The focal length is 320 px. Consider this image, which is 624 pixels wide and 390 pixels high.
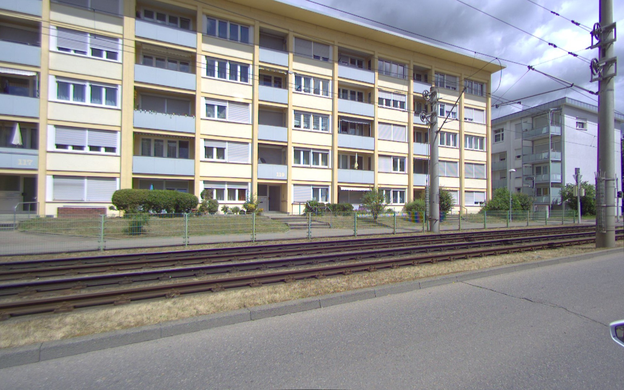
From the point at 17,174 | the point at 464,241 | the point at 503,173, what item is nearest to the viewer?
the point at 464,241

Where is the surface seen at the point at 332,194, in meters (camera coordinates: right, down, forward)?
(1.41, -0.19, 24.49)

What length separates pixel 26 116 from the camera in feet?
55.3

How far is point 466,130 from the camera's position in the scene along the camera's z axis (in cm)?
3120

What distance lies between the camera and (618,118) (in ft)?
140

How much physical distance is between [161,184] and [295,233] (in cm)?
1115

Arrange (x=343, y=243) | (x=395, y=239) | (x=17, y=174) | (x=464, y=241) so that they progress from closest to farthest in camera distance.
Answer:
(x=343, y=243)
(x=464, y=241)
(x=395, y=239)
(x=17, y=174)

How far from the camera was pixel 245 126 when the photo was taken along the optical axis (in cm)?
2189

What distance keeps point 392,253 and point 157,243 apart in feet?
25.8

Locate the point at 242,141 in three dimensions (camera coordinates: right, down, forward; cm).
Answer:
(-490, -371, 2197)

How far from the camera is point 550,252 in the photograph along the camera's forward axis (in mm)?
9247

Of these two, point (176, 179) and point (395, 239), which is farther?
point (176, 179)

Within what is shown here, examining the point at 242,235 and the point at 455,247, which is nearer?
the point at 455,247

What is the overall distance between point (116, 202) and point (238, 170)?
295 inches

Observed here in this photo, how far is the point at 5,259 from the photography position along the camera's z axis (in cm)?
779

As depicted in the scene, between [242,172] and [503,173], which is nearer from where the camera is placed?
[242,172]

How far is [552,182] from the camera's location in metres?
40.7

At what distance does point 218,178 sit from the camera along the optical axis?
69.7 ft

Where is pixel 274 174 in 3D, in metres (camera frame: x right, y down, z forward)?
(-2.78, -1.57, 22.50)

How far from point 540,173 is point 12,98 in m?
50.0

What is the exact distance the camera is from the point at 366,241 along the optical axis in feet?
38.4

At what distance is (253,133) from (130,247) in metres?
12.9

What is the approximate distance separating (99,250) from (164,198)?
8015 millimetres
